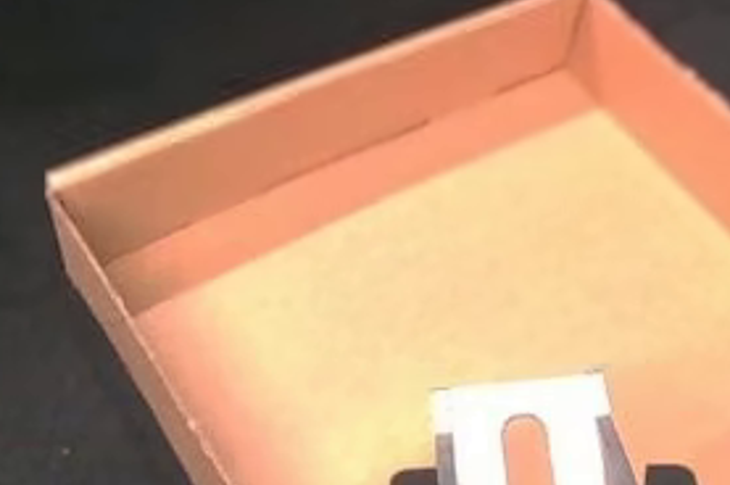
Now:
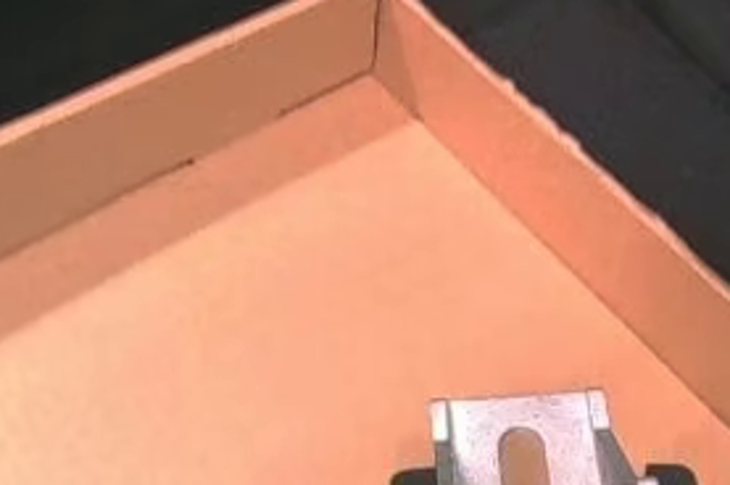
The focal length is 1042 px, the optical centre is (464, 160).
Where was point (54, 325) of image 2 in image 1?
[332, 232]
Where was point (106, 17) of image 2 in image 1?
[350, 9]
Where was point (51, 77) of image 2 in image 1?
[311, 52]
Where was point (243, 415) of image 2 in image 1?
[480, 310]
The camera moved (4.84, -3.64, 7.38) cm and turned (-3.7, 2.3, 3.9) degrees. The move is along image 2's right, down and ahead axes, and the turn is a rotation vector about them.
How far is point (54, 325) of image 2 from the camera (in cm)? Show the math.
Match in image 1: (332, 232)
Lens distortion: small
Corrected for the turn = (332, 232) rotated by (3.7, -2.3, -3.9) degrees = (293, 175)
Disparity in x = 293 - 54 = 239 px
Pixels from centre = 293 - 464 = -171 px
Depth = (focal length * move right - pixels from centre * move ahead) / disparity = (1042 * 4.84 - (-171) * 7.38) / 239 = (5043.28 - (-1261.98)) / 239 = 6305.26 / 239 = 26.4 cm
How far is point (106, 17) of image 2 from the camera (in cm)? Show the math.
Match in image 1: (350, 9)
Lens distortion: small
Corrected for the turn = (350, 9) rotated by (3.7, -2.3, -3.9) degrees = (293, -52)
Disparity in x = 293 - 106 = 187 px
Pixels from centre = 293 - 464 = -171 px
Depth = (focal length * move right - pixels from centre * move ahead) / disparity = (1042 * 4.84 - (-171) * 7.38) / 187 = (5043.28 - (-1261.98)) / 187 = 6305.26 / 187 = 33.7 cm
